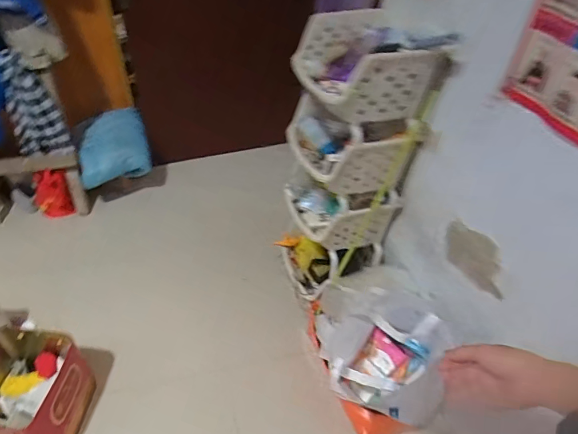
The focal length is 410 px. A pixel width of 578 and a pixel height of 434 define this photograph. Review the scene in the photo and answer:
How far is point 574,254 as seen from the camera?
30.89 inches

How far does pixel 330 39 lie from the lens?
3.817 feet

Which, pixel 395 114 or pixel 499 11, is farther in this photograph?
pixel 395 114

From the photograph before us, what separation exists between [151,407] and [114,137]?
3.802ft

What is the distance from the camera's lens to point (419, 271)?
1.263 m

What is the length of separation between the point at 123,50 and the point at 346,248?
142.1cm

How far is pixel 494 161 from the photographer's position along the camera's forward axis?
0.919m

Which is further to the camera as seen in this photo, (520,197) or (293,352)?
(293,352)

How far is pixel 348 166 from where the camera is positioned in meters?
1.128

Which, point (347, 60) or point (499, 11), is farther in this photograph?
point (347, 60)

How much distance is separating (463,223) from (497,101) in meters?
0.294

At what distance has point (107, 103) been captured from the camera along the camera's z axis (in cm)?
202.6

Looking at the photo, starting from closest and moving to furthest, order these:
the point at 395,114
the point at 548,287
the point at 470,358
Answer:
1. the point at 470,358
2. the point at 548,287
3. the point at 395,114

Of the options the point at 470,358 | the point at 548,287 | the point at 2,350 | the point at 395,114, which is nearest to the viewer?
the point at 470,358

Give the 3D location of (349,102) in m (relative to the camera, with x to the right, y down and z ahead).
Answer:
(0.135, -0.272, 1.002)

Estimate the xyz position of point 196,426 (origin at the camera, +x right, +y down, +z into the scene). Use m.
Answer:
(-0.301, 0.665, 1.308)

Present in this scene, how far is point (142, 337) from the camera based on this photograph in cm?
146.1

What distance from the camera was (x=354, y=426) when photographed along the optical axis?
1.277m

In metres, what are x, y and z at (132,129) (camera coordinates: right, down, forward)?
(-0.737, -0.410, 1.840)

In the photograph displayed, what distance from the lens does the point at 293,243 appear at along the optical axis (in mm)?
1624

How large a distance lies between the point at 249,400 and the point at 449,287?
2.325ft

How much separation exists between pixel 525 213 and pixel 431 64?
1.237 ft

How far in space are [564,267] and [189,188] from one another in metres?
1.612
